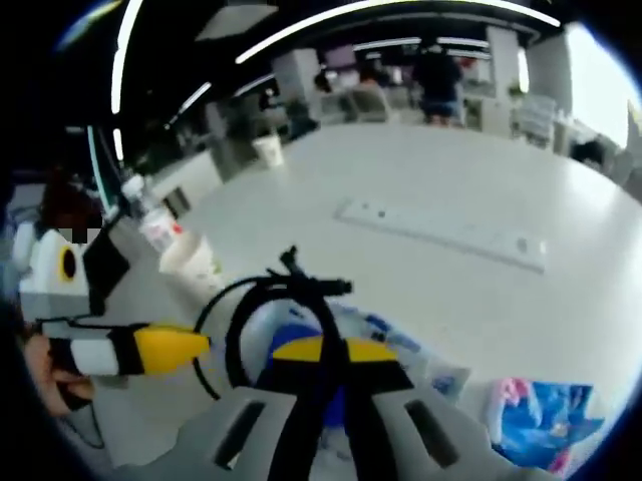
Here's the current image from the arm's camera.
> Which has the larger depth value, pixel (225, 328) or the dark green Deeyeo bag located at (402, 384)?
No dark green Deeyeo bag visible
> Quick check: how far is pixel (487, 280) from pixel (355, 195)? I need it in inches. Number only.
9.2
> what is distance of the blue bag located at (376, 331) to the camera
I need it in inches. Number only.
6.4
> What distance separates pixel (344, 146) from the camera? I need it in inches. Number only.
21.8
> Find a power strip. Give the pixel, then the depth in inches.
(441, 232), 9.2 inches
